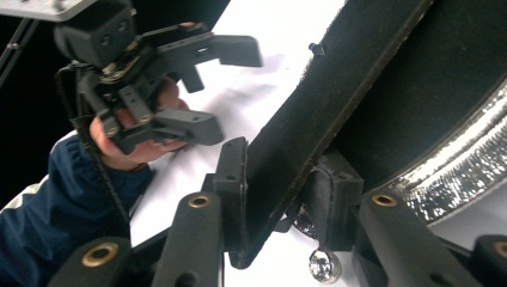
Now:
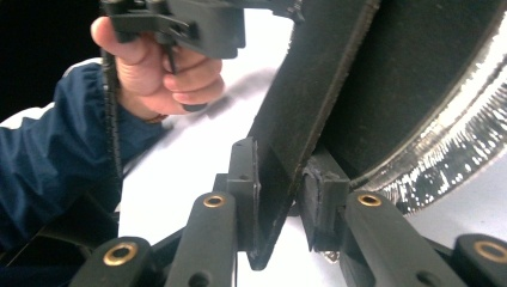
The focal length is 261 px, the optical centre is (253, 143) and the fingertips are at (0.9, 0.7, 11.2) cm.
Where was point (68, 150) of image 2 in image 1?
[69, 214]
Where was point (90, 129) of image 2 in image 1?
[85, 192]
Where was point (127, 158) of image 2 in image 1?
[128, 204]
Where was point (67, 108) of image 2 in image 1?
[60, 178]
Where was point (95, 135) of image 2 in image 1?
[91, 196]
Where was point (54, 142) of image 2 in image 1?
[55, 211]
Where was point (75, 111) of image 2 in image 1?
[68, 180]
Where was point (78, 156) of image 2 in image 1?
[79, 216]
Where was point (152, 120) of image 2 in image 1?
[138, 166]
